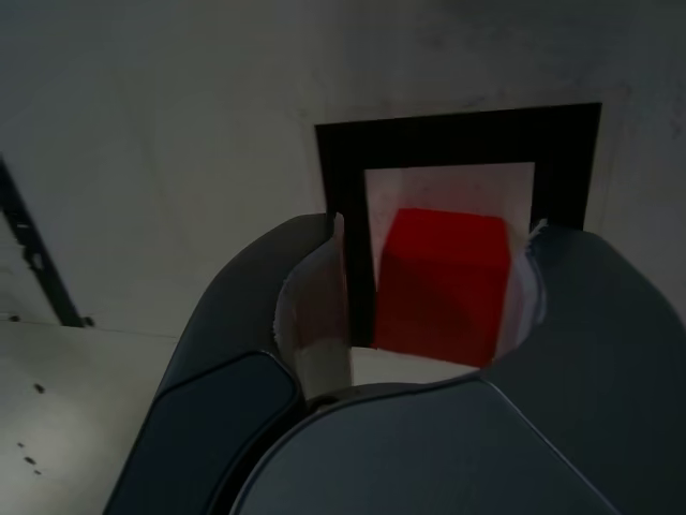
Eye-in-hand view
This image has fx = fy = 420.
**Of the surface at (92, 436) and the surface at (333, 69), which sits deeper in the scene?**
the surface at (92, 436)

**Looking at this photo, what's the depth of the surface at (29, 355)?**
290 mm

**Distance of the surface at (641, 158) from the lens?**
136 mm

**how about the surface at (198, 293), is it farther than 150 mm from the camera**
yes

